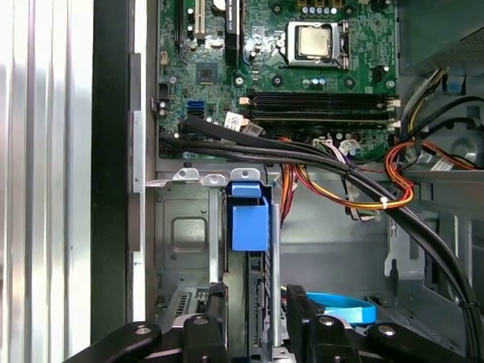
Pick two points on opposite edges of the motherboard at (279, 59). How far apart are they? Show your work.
Actual size: about 24.6 cm
Endpoints: (159, 59), (396, 59)
Size in pixels = 396 - 159 = 237 px
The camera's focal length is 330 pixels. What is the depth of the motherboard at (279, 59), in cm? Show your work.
Depth = focal length * actual size / size in pixels = 330 * 24.6 / 237 = 34.3 cm
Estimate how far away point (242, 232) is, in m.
0.192
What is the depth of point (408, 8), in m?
0.336
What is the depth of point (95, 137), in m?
0.173
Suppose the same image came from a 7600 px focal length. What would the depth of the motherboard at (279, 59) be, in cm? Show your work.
Depth = focal length * actual size / size in pixels = 7600 * 24.6 / 237 = 788.9 cm
